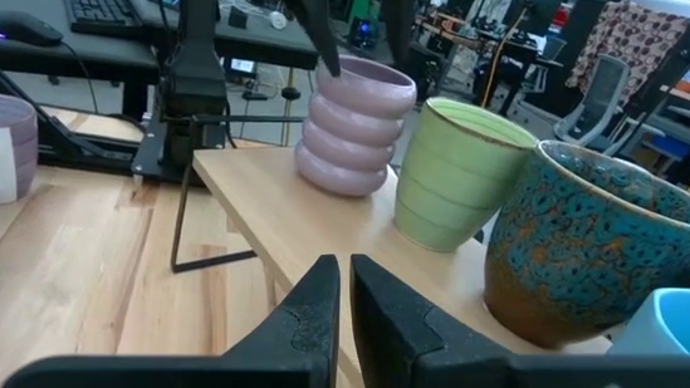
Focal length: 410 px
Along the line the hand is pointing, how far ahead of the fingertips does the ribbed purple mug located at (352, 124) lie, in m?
0.248 meters

